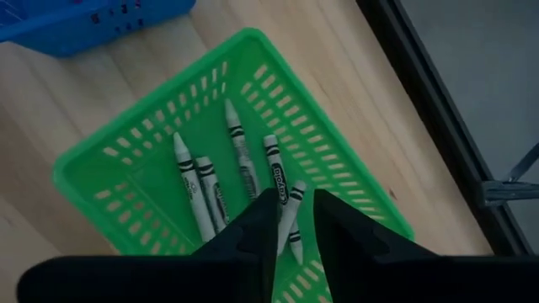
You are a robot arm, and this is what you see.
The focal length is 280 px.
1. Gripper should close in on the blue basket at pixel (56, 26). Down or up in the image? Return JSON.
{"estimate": "up"}
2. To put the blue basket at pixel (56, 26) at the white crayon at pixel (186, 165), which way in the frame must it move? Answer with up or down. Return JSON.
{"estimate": "down"}
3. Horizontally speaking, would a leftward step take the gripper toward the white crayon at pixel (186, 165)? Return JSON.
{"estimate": true}
